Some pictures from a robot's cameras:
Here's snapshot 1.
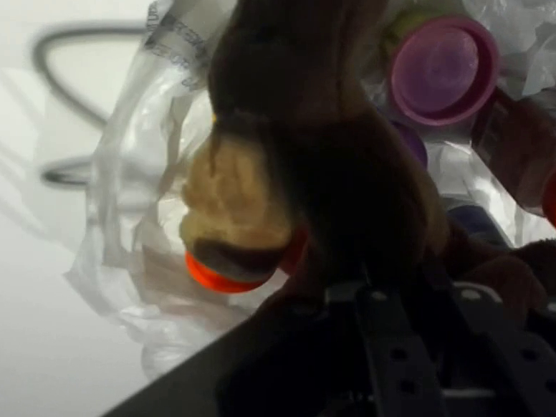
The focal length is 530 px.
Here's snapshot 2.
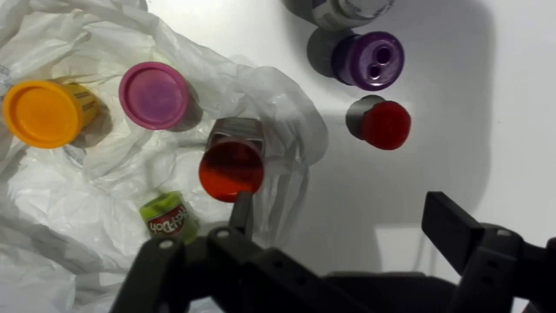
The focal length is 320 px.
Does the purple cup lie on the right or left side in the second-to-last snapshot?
right

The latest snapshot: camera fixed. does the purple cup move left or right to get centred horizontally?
left

